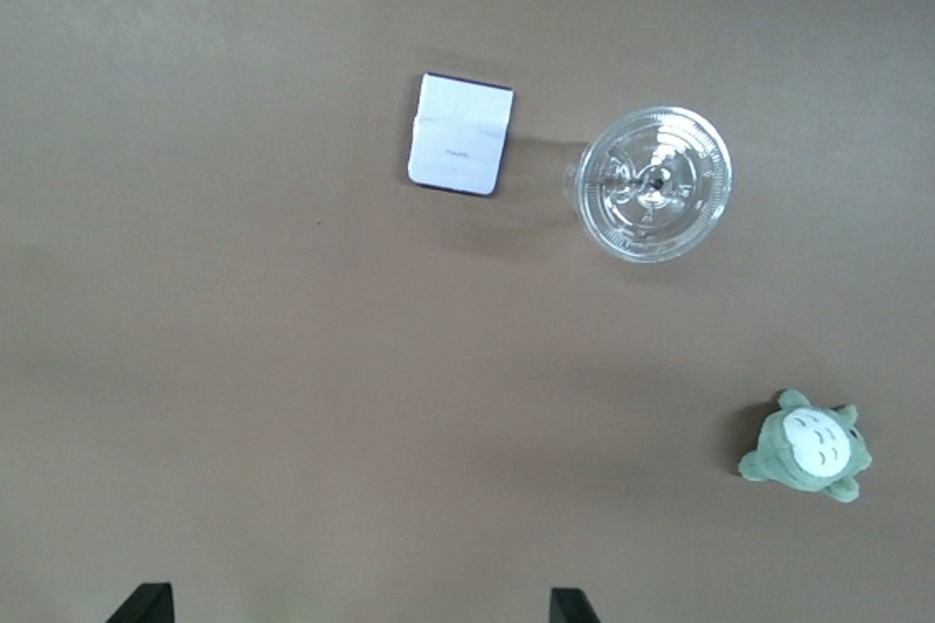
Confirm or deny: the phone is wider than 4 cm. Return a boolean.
true

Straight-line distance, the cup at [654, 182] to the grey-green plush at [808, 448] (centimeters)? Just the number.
30.1

